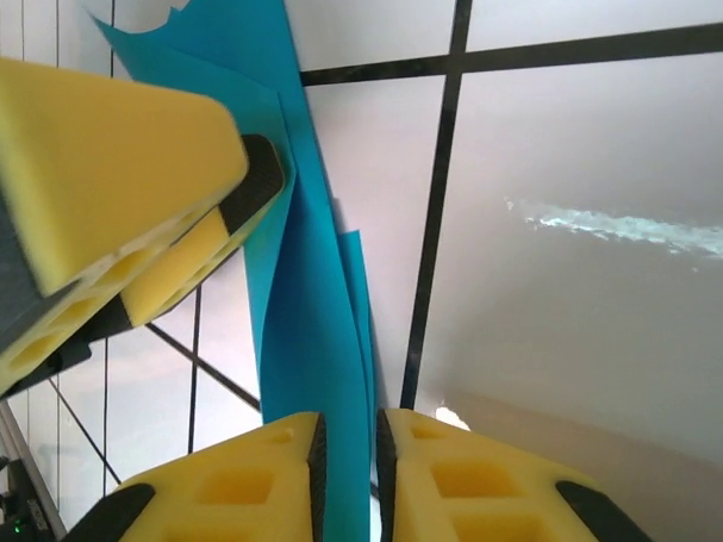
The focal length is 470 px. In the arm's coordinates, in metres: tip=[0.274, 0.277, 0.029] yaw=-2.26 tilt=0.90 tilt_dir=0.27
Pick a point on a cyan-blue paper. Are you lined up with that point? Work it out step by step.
Cyan-blue paper: pixel (224, 48)
Where the gripper would land if it went straight down: (414, 412)
Error right in the image ≈ -0.069 m
Error up in the image ≈ 0.106 m
Image right, in the arm's axes = (cos(yaw), sin(yaw)) = (cos(-2.26), sin(-2.26)) = (-0.636, -0.772)
Image up, in the arm's axes = (-sin(yaw), cos(yaw)) = (0.772, -0.636)
Move = error right × image right + error up × image up = -0.069 × (-0.636, -0.772) + 0.106 × (0.772, -0.636) = (0.126, -0.014) m
New position = tip + move = (0.274, 0.277) + (0.126, -0.014) = (0.400, 0.263) m
Distance to move = √(0.126² + (-0.014)²) = 0.127 m
Lined up (within 0.02 m)? 0.127 ≥ 0.02, so no
